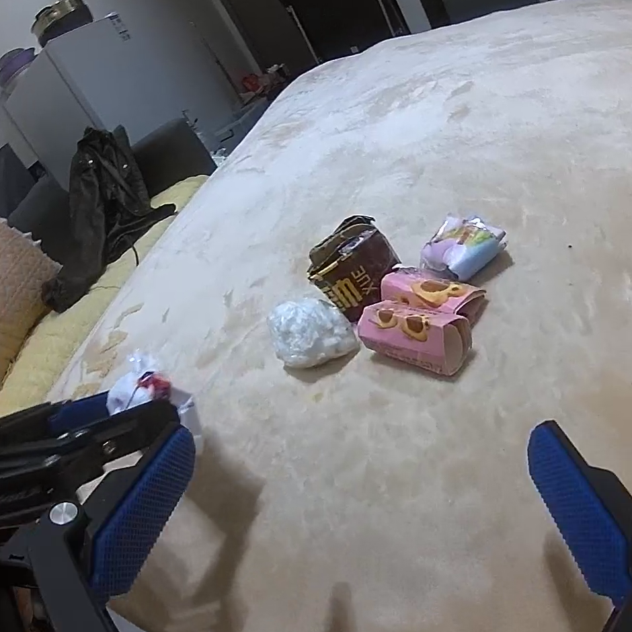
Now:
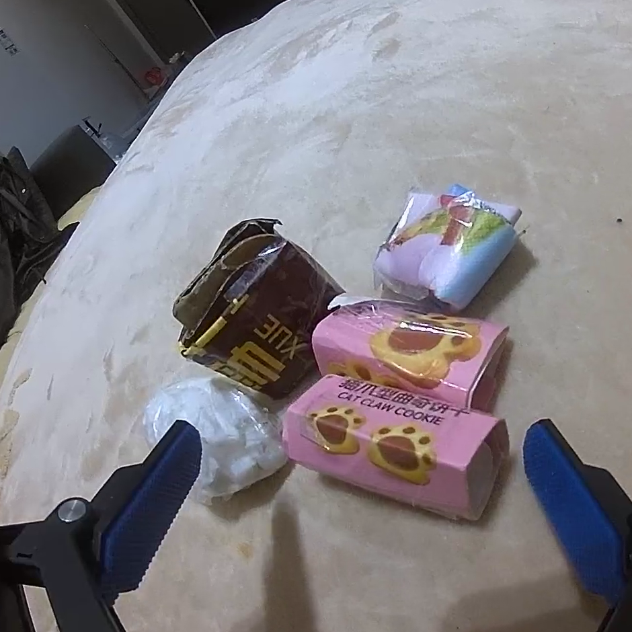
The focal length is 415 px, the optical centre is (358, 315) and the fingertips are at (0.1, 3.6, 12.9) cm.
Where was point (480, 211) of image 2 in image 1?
[480, 229]
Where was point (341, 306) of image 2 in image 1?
[399, 268]
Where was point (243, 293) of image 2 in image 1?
[349, 251]
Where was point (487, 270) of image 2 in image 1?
[480, 261]
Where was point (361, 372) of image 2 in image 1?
[403, 299]
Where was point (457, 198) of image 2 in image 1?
[470, 221]
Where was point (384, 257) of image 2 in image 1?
[427, 248]
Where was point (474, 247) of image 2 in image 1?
[473, 246]
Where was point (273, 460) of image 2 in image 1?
[347, 344]
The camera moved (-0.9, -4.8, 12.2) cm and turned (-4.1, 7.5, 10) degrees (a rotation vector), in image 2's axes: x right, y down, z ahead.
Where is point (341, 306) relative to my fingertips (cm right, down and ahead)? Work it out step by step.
In image 1: (399, 268)
Lens distortion: small
With the camera's turn undone = (399, 268) rotated by (4.1, -7.5, -10) degrees = (333, 236)
Parallax in y = 236 - 306 = -70 px
Pixels from centre = 236 - 315 = -79 px
Depth = (focal length * move down - pixels from centre * move ahead) / parallax = (415 * (-4.8) - (-79) * 12.2) / (-70) = (-1992 - (-963.8)) / (-70) = -1028.2 / (-70) = 14.7 cm
Right of the camera = (x - centre x) * depth / focal length = (341 - 358) * 14.7 / 415 = -0.6 cm
Down from the camera = (y - centre y) * depth / focal length = (306 - 315) * 14.7 / 415 = -0.3 cm
Offset = (right, down, depth) - fingertips = (-0.6, -0.3, 14.7) - (0.1, 3.6, 12.9) = (-0.7, -3.9, 1.8) cm
Would the fingertips close on that exact spot? no
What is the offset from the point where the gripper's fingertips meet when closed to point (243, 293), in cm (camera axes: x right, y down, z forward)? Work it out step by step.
In image 1: (349, 251)
Lens distortion: small
With the camera's turn undone = (349, 251) rotated by (4.1, -7.5, -10) degrees = (280, 227)
Parallax in y = 227 - 293 = -66 px
Pixels from centre = 227 - 315 = -88 px
Depth = (focal length * move down - pixels from centre * move ahead) / parallax = (415 * (-4.8) - (-88) * 12.2) / (-66) = (-1992 - (-1073.6)) / (-66) = -918.4 / (-66) = 13.9 cm
Right of the camera ~ -4.0 cm
Down from the camera ~ -0.7 cm
Offset = (right, down, depth) - fingertips = (-4.0, -0.7, 13.9) - (0.1, 3.6, 12.9) = (-4.1, -4.3, 1.0) cm
Would the fingertips close on that exact spot? no
